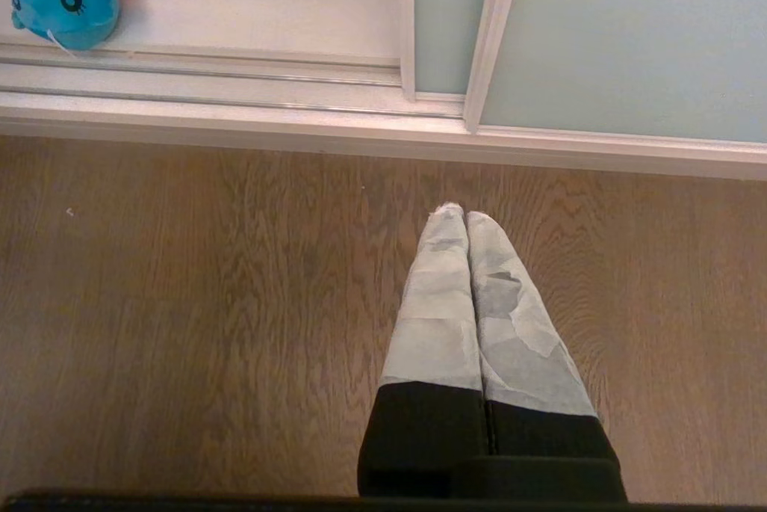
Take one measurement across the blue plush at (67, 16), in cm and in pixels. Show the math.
Physical size: about 12.3 cm
Edge pixels: (11, 16), (119, 16)
Size in the image = 119 - 11 = 108 px
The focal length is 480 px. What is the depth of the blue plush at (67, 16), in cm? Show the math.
Distance = focal length * physical size / size in the image = 480 * 12.3 / 108 = 54.7 cm
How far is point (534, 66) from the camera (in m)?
0.482
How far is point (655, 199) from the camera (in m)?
0.705
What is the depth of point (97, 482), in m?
0.596
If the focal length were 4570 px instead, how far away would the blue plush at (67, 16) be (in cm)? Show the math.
Distance = focal length * physical size / size in the image = 4570 * 12.3 / 108 = 520.5 cm
